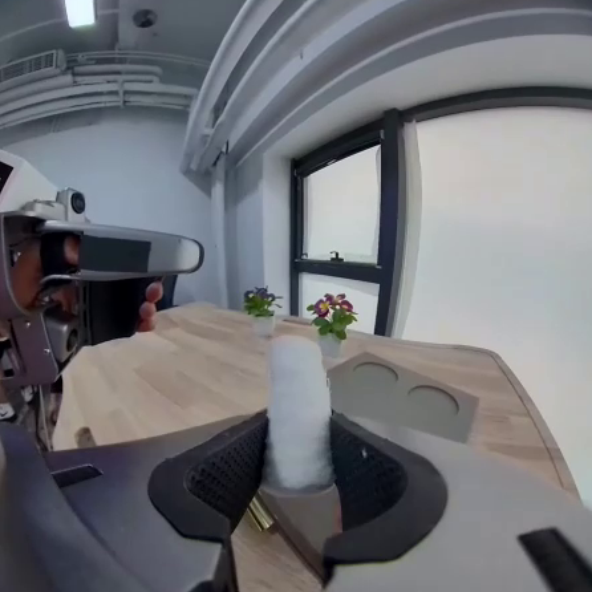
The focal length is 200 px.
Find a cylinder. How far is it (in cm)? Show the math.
Pixel: (297, 402)
Opposite edges: (267, 412), (331, 412)
Size in pixels = 331 - 267 = 64 px
Actual size ~ 3.4 cm
Depth = focal length * actual size / size in pixels = 200 * 3.4 / 64 = 10.6 cm
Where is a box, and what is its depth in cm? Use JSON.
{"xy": [402, 394], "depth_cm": 27.8}
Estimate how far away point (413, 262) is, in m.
0.919
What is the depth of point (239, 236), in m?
1.833
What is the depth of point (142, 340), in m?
0.556
